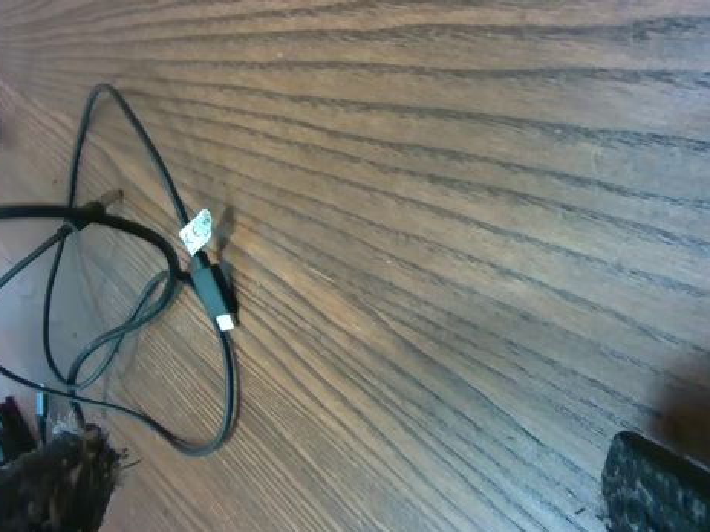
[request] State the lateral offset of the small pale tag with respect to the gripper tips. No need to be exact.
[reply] 7 cm to the left.
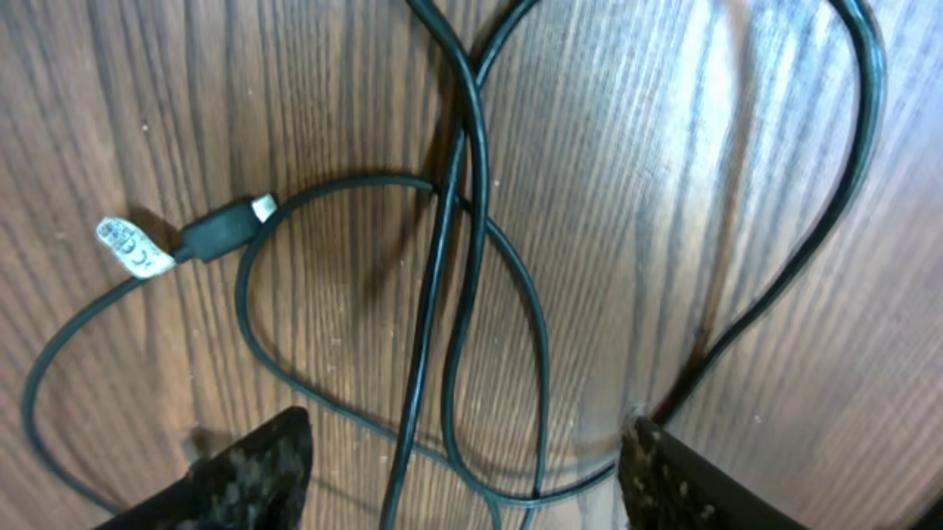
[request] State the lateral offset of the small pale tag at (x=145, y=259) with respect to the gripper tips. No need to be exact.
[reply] 9 cm to the left.
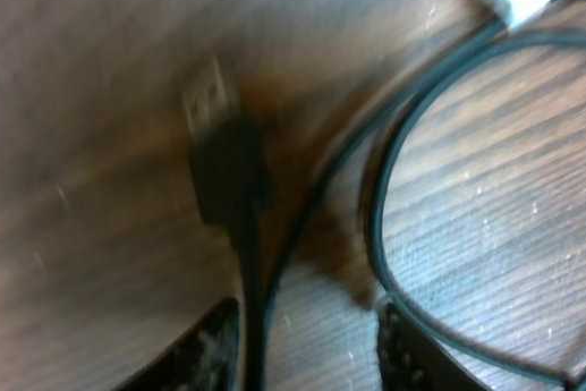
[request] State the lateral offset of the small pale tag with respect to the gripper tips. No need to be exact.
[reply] 4 cm to the right.
